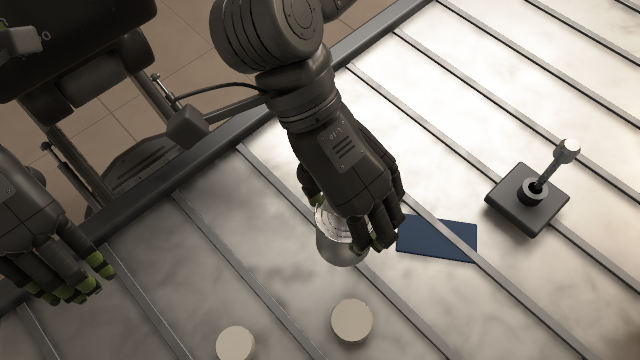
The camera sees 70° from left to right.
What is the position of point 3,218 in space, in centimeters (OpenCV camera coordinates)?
(-27.2, 3.3, 39.1)

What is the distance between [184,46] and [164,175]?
4.312 feet

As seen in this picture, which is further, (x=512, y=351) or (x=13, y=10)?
(x=512, y=351)

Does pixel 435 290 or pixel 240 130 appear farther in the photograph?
pixel 240 130

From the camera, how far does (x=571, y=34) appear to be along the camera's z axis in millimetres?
968

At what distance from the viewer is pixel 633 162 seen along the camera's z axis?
2.667ft

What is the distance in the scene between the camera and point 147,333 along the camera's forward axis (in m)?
0.686

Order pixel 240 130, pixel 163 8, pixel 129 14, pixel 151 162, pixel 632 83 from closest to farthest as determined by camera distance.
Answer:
pixel 129 14 < pixel 240 130 < pixel 632 83 < pixel 151 162 < pixel 163 8

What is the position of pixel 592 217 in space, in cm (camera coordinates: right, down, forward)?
(45.8, 6.3, 76.3)

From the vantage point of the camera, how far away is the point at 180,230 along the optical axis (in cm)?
76.6

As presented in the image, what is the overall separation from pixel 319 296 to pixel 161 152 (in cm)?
86.9

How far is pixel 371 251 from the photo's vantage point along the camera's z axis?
0.741m

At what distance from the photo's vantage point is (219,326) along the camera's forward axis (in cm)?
68.8

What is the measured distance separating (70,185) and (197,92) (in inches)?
59.09

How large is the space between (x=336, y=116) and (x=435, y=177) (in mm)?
454

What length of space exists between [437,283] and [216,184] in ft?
1.349

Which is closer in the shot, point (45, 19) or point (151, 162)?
point (45, 19)

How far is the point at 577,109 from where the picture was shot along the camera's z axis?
872 mm

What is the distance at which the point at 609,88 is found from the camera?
2.937ft

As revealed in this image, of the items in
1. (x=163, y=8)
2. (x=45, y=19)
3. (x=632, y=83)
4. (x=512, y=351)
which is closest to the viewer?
(x=45, y=19)

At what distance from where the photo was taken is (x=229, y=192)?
2.623 ft

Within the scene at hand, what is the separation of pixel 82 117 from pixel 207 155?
3.981ft

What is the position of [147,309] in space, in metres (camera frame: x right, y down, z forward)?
(-0.264, 0.198, 0.695)
